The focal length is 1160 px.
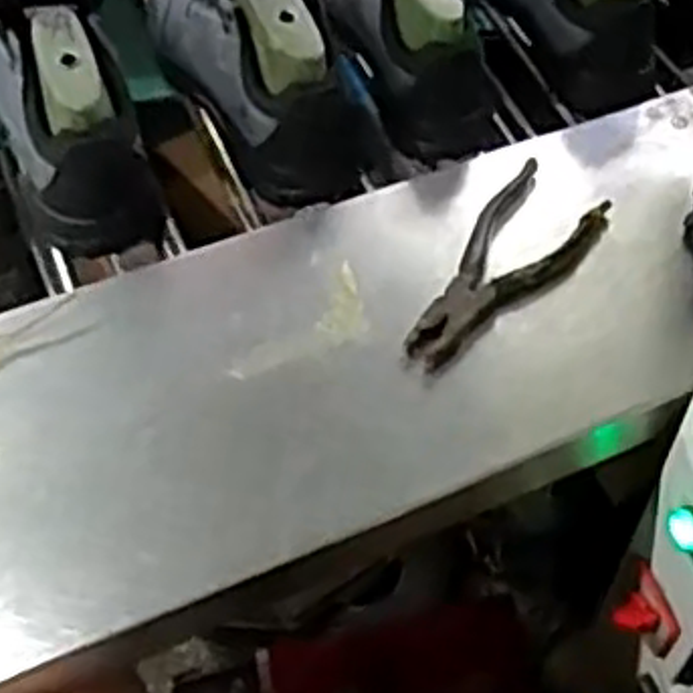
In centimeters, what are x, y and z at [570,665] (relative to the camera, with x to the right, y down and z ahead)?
(21.8, 31.0, 112.7)

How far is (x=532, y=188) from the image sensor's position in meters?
0.865

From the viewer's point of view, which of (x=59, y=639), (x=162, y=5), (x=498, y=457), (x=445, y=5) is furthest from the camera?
(x=162, y=5)

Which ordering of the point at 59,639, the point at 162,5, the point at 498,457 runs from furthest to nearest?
1. the point at 162,5
2. the point at 498,457
3. the point at 59,639

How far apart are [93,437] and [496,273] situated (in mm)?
287

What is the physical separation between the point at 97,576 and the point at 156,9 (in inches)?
19.37

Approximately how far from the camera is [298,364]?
2.474 feet

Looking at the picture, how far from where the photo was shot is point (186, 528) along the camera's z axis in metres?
0.700

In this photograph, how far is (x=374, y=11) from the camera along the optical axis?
34.91 inches

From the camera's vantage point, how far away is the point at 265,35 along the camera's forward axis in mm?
828

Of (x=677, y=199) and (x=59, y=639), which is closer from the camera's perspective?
(x=59, y=639)

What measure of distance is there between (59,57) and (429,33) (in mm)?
257

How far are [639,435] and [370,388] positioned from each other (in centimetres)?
18.9

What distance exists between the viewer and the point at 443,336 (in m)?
0.768

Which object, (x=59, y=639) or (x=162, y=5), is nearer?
(x=59, y=639)

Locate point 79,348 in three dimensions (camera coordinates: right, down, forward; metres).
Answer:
(-0.175, 0.001, 0.791)

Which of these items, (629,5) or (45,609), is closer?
(45,609)

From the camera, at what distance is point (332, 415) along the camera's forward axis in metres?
0.740

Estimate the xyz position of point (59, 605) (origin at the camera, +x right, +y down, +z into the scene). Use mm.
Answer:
(-160, 145, 679)

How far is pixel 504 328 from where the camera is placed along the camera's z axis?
0.788m

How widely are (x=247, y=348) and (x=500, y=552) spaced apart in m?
0.724

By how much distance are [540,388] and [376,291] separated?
5.19 inches

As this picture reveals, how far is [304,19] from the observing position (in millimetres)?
824
